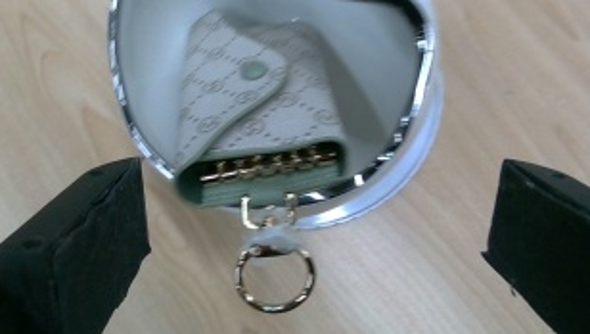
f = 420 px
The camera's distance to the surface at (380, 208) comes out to 24 centimeters.
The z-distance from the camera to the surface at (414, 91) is 14 centimeters.
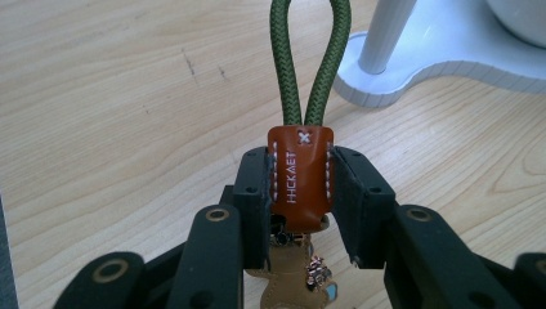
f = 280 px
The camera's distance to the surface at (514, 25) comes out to 19 centimeters.
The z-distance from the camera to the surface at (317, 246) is 17 centimeters.
